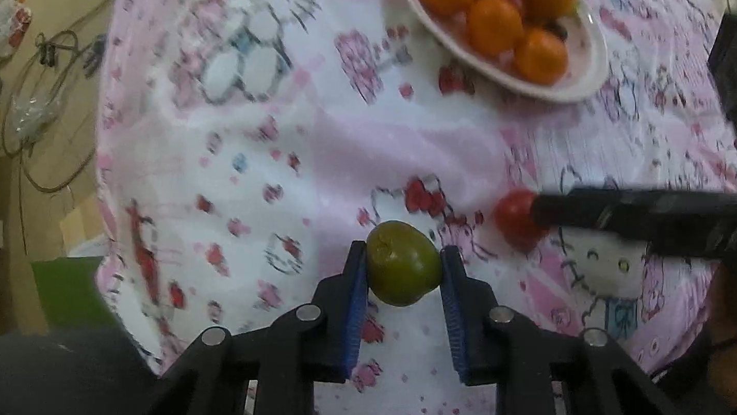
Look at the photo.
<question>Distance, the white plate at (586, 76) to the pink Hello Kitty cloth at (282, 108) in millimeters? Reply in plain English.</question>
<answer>The real-world distance between the white plate at (586, 76) and the pink Hello Kitty cloth at (282, 108) is approximately 228 millimetres.</answer>
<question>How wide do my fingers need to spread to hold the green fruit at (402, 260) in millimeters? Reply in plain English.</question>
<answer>To fit around the green fruit at (402, 260), the fingers should spread 26 millimetres.</answer>
